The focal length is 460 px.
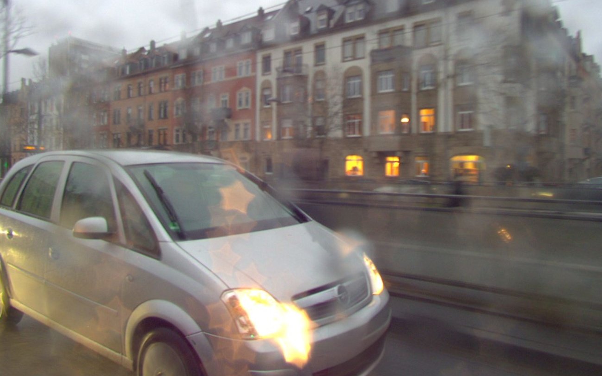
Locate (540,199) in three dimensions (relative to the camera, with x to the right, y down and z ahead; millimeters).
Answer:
(7651, 315, 15495)

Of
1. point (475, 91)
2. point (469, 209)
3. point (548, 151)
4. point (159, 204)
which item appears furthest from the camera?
point (548, 151)

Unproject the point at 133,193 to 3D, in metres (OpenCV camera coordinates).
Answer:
(-1.69, 0.06, 4.55)

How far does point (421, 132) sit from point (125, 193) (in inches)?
1439

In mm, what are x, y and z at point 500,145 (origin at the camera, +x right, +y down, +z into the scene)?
(14630, -3097, 35087)

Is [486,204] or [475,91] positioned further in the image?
[475,91]

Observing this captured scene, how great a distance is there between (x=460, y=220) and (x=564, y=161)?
42156 millimetres

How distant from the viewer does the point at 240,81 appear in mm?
51071

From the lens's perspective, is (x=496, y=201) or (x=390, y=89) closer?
(x=496, y=201)

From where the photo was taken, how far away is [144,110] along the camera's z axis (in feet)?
204

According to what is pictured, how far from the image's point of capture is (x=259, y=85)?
49.4 metres

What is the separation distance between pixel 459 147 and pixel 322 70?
49.7 ft

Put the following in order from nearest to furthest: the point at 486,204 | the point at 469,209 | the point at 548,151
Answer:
the point at 469,209
the point at 486,204
the point at 548,151

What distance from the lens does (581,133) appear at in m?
52.6

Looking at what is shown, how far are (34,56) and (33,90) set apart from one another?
2423 centimetres

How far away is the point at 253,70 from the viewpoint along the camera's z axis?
49.7 metres

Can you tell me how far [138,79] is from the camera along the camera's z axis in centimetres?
6318

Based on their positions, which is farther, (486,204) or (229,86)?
(229,86)

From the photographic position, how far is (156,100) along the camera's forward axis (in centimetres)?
6080

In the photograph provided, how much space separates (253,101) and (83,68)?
20457 millimetres

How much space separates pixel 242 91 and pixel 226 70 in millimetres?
3793

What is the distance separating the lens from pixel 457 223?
14.0 m

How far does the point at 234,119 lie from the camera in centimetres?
5176
